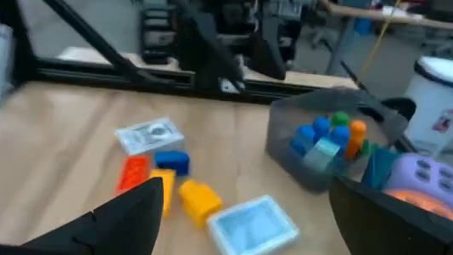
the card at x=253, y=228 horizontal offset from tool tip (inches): right 1.1
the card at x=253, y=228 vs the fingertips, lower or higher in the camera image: lower
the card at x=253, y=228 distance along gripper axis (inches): 6.6
